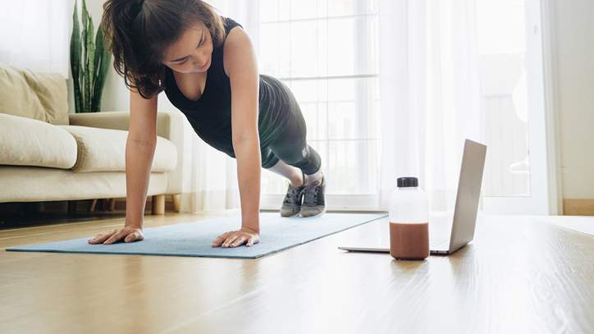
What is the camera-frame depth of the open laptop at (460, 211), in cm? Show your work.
Edge pixels: (355, 253), (484, 144)
Actual size across the line of sight ≈ 38.1 cm
Apparent size = √((484 − 355)² + (253 − 144)²) = 169 px
Focal length ≈ 600 px
Distance = focal length × actual size / apparent size = 600 × 38.1 / 169 = 135.3 cm
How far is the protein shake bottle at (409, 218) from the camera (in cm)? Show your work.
Edge pixels: (407, 176), (410, 260)
Actual size across the line of sight ≈ 16.7 cm
Apparent size = √((410 − 407)² + (260 − 176)²) = 84 px
Distance = focal length × actual size / apparent size = 600 × 16.7 / 84 = 119.3 cm
